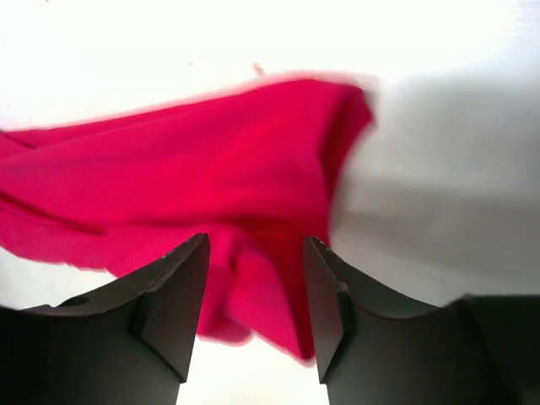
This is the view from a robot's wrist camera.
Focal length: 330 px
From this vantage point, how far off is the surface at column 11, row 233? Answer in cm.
43.3 cm
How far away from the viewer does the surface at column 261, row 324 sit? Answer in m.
0.232 m
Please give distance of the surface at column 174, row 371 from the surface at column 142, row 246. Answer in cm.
22.3 cm
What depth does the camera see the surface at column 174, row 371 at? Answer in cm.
9.6 cm
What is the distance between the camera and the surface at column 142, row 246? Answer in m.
0.300 m
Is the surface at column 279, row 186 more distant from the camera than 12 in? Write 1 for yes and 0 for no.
0
